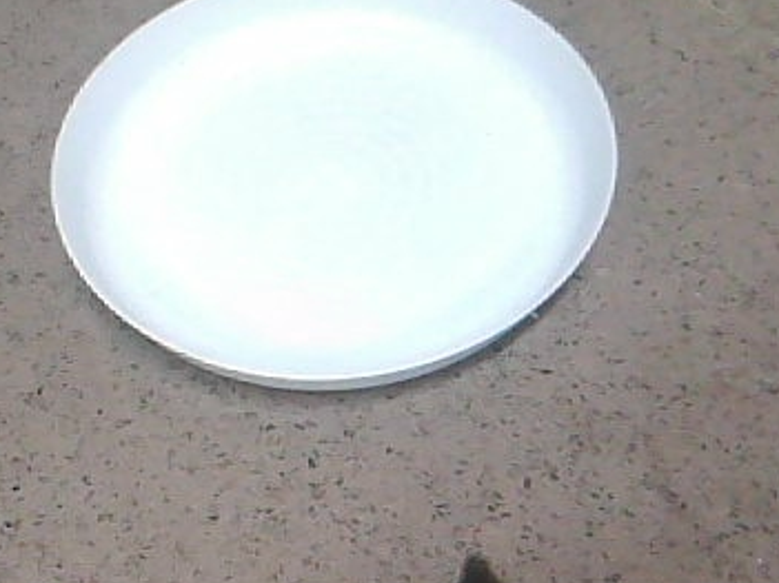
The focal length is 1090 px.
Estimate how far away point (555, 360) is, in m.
0.33
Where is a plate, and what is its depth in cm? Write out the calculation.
Pixel: (334, 169)
Edge pixels: (52, 175), (613, 175)
Span in the image = 613 − 52 = 561 px
True span ≈ 18.2 cm
Depth = focal length × true span / span in the image = 1090 × 18.2 / 561 = 35.4 cm
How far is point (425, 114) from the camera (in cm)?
38.4
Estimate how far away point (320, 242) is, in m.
0.36
